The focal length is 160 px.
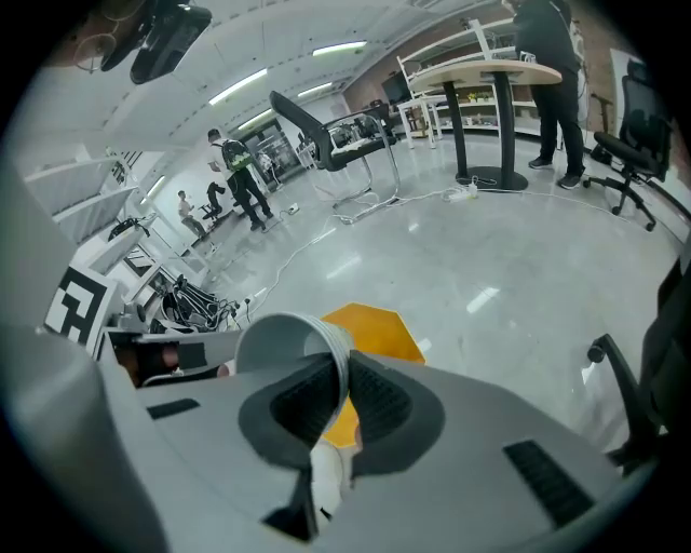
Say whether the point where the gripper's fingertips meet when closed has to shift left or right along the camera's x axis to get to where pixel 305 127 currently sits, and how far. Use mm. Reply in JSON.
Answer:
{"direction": "left", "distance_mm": 276}

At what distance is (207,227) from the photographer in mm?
3666

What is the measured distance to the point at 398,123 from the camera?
370.7 cm

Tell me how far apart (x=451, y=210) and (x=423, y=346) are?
2.562ft

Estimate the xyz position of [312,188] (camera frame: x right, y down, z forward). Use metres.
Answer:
(-0.572, -1.430, 2.578)

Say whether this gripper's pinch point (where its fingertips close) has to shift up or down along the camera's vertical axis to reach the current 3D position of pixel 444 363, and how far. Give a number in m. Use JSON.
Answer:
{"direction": "down", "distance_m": 0.205}

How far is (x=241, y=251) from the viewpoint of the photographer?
183.1 centimetres

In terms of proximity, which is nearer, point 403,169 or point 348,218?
point 348,218

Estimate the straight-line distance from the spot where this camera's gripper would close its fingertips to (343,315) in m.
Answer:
0.208

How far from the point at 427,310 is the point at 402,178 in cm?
136.7

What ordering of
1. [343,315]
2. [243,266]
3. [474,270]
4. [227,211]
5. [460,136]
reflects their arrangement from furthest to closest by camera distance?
1. [227,211]
2. [243,266]
3. [460,136]
4. [474,270]
5. [343,315]

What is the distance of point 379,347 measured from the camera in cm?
32.9

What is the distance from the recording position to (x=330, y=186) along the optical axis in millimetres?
2175

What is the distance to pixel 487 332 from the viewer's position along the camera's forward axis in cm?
37.7

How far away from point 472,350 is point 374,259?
0.549 meters

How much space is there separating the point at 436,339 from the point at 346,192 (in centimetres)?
166.3

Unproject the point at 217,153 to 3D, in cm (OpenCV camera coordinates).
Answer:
(-165.5, -152.3, 148.7)

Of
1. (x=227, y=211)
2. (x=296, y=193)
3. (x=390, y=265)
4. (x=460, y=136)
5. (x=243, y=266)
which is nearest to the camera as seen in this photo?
(x=390, y=265)

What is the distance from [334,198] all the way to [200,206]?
14.335 feet

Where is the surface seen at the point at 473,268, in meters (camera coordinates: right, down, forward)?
(0.490, -0.014, 0.532)

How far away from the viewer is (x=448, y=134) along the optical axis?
2.467 metres

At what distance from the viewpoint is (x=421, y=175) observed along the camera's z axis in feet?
4.218

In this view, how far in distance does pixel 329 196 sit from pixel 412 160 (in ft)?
3.773

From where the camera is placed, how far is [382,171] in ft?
5.809

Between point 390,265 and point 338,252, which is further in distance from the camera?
point 338,252

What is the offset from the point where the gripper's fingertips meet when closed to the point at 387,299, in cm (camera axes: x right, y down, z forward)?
(16.4, 5.3, 49.8)

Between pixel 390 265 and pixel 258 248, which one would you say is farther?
pixel 258 248
